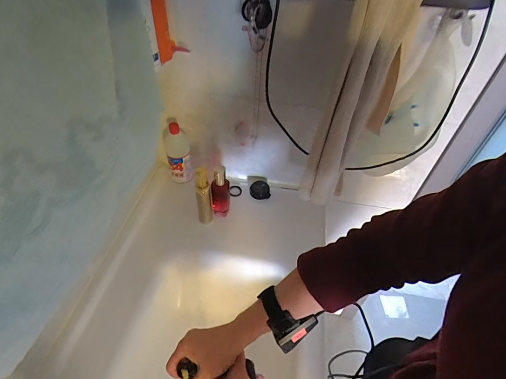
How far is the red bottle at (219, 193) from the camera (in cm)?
76.7
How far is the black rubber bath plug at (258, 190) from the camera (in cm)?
86.4
